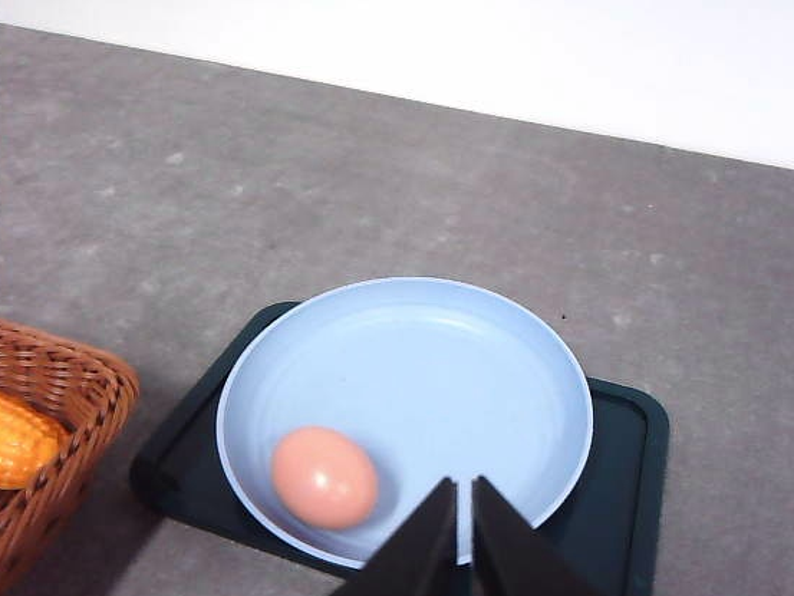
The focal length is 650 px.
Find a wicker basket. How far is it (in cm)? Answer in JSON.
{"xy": [71, 381], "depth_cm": 32.2}
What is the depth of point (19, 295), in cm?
44.0
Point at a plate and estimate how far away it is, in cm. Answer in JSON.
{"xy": [447, 381], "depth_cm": 38.8}
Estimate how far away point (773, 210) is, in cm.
57.5
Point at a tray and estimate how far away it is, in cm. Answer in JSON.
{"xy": [603, 529], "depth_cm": 33.2}
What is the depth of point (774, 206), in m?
0.582
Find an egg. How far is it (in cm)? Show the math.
Location: (323, 474)
Endpoints: (272, 478), (376, 478)
Size in the image = 376 - 272 = 104 px
Real size ≈ 4.8 cm
Depth = focal length × real size / size in the image = 650 × 4.8 / 104 = 30.0 cm
